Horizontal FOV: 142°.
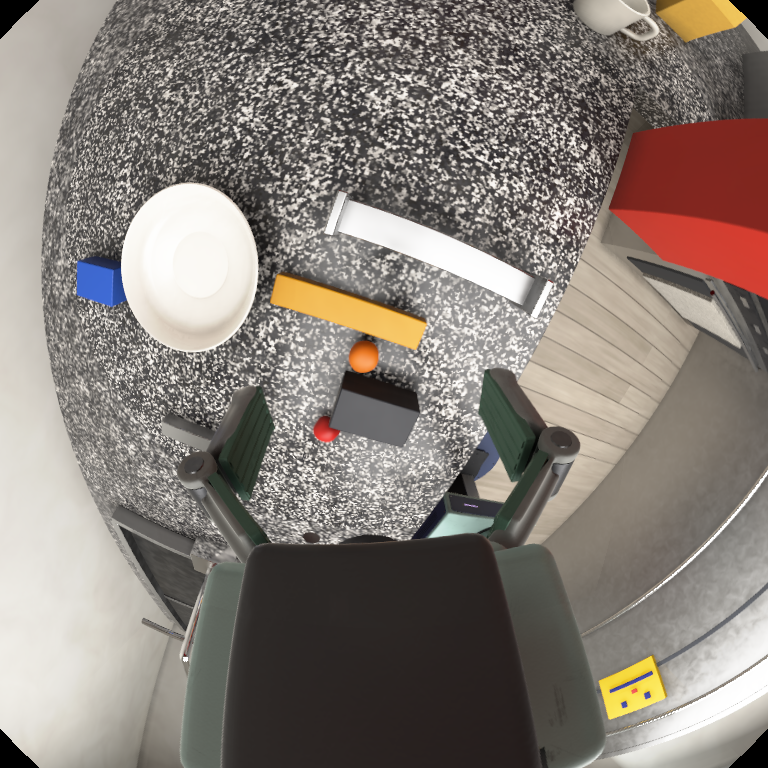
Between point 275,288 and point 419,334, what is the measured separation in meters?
0.17

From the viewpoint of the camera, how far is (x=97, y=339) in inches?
14.25

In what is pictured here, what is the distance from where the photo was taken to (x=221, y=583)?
0.149 ft

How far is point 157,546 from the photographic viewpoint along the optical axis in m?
0.64

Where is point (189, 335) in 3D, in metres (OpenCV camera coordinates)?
(-0.246, -0.061, 0.338)

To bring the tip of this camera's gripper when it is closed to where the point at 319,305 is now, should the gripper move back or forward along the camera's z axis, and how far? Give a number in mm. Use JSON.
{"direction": "forward", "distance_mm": 199}

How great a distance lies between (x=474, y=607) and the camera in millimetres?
26

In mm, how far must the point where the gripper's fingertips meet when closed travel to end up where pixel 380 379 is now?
269

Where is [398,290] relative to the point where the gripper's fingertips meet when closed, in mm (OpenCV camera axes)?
(21, -115, 213)

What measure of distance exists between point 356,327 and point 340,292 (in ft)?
0.14

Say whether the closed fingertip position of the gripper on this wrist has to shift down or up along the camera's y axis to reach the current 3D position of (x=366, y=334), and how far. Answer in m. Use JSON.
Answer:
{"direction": "up", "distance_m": 0.067}

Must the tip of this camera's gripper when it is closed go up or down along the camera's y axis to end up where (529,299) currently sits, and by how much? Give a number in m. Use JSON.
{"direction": "up", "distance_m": 0.097}

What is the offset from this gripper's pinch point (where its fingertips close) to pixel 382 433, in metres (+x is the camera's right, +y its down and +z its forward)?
(0.003, 0.055, 0.249)

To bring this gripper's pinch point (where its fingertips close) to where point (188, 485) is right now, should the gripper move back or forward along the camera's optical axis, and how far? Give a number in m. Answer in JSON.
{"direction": "back", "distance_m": 0.053}

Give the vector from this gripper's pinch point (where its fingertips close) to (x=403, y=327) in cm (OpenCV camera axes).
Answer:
(2.7, -7.1, 21.2)

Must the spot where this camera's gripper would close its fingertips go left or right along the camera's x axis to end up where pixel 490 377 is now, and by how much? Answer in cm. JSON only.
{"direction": "right", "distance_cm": 4.9}

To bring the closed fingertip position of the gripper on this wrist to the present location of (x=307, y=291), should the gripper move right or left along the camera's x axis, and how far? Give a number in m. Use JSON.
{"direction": "left", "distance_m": 0.080}

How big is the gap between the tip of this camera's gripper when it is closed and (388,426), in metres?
0.25

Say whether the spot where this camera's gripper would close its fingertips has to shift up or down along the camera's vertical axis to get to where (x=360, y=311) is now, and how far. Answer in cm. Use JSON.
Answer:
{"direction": "up", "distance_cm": 8.7}

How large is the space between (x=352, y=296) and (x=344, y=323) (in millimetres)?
32
